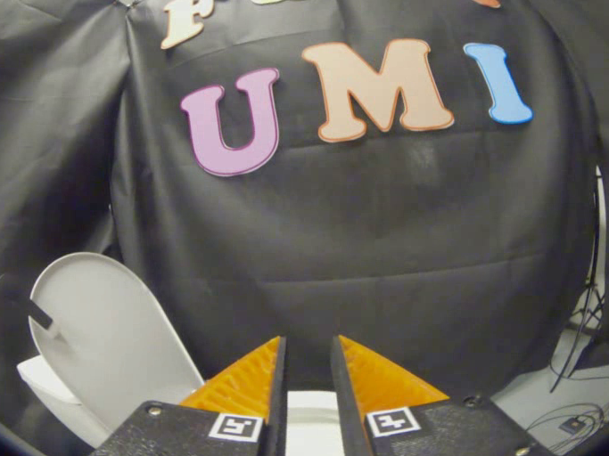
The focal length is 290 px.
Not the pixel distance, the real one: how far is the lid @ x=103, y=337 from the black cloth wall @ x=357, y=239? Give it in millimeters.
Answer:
Approx. 591 millimeters.
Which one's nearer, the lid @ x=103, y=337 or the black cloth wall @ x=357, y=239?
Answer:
The lid.
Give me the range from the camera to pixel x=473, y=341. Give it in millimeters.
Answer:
Approx. 585 millimeters.
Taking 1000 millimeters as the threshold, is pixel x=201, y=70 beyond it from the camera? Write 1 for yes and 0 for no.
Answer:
0
